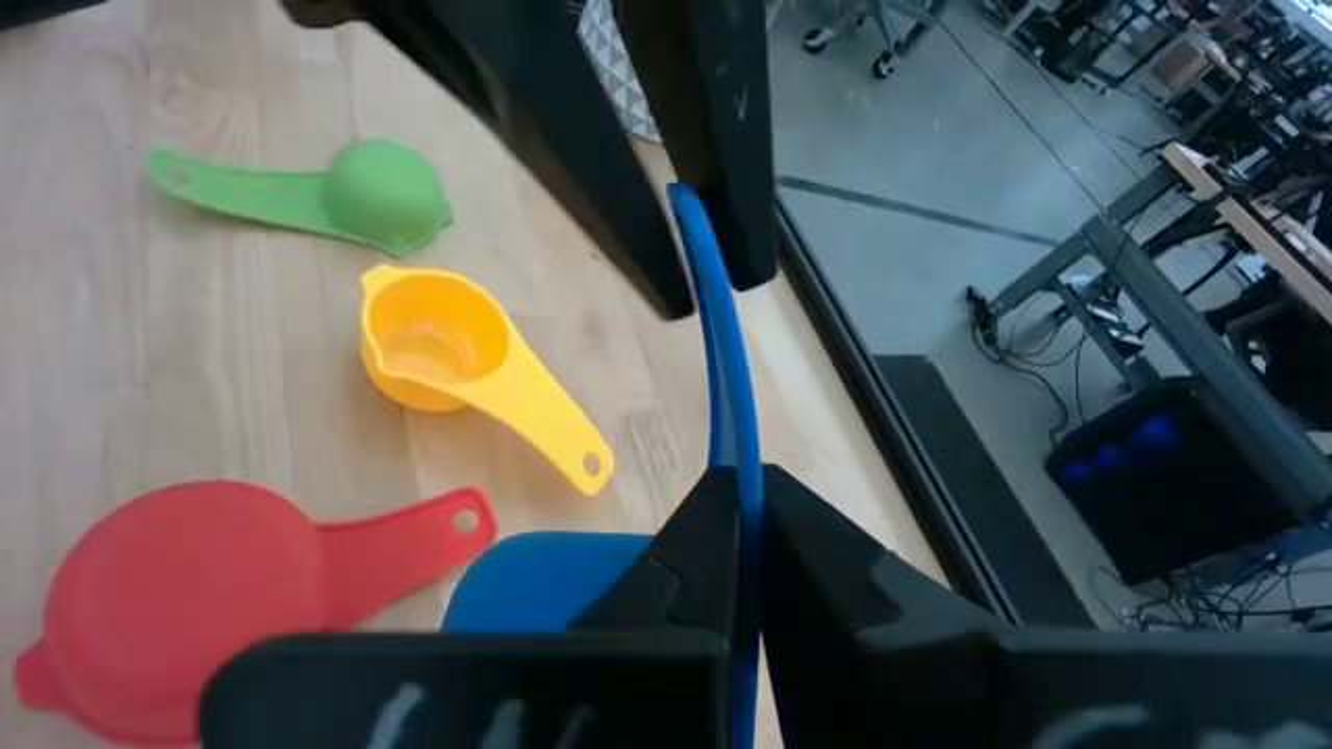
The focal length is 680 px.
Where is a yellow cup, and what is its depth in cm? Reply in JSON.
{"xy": [450, 360], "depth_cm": 31.1}
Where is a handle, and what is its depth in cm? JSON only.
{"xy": [390, 552], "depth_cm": 25.7}
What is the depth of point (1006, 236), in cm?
324.1
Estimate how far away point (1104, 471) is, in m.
2.10
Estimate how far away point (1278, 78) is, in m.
3.19
